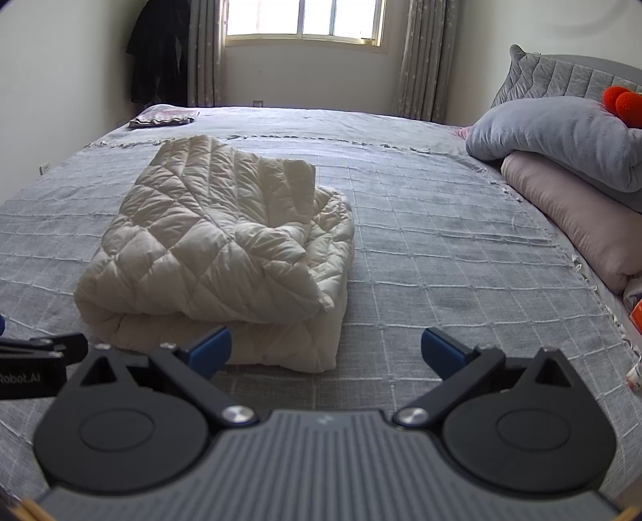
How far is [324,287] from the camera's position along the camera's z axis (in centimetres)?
22.6

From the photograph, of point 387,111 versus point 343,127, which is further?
point 387,111

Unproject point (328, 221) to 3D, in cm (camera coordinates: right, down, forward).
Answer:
(0.4, -4.4, 33.4)

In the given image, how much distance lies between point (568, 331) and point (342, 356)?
334 millimetres

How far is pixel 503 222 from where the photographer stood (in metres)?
0.558

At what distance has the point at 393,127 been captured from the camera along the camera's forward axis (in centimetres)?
124.4

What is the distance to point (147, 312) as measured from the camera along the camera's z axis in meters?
0.217

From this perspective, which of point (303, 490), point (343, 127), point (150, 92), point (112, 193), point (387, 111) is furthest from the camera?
point (387, 111)

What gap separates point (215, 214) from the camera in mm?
263

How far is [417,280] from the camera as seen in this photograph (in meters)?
0.383

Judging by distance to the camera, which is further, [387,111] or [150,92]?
[387,111]

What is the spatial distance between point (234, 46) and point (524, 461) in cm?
274.7

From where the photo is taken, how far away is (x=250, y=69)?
2.076 metres

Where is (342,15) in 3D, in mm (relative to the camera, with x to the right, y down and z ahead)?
(158, -2128, 1932)

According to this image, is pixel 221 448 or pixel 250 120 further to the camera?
pixel 250 120

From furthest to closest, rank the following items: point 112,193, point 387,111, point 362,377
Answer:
point 387,111, point 112,193, point 362,377

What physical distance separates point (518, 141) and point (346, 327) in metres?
0.783

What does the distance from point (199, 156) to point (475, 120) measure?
2183 millimetres

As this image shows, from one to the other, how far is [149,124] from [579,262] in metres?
1.529

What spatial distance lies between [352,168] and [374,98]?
1.972m

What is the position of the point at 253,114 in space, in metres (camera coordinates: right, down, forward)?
(-0.330, -0.677, 1.243)

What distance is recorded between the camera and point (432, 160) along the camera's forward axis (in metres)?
0.863

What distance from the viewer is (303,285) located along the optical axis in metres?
0.206
